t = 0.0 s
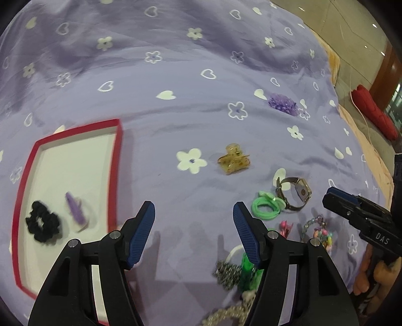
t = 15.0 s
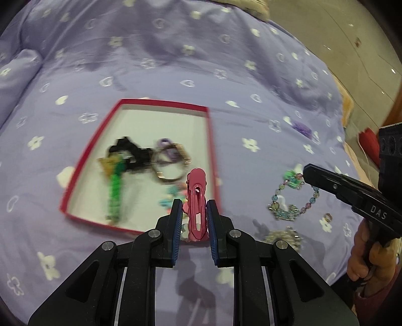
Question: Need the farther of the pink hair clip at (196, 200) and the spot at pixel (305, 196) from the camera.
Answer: spot at pixel (305, 196)

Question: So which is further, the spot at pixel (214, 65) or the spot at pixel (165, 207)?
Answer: spot at pixel (214, 65)

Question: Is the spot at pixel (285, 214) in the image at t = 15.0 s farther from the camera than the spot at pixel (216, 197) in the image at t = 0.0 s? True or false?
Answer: true

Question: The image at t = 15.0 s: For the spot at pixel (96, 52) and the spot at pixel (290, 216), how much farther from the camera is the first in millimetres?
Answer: 88

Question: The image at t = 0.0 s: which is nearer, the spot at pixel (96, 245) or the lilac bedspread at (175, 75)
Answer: spot at pixel (96, 245)

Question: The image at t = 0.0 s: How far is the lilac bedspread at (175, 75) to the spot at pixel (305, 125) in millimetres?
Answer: 332

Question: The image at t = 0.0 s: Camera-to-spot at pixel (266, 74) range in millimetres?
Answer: 404

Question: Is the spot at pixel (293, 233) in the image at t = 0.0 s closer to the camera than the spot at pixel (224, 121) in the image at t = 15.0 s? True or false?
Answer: true

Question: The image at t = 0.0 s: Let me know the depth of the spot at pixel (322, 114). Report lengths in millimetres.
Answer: 443

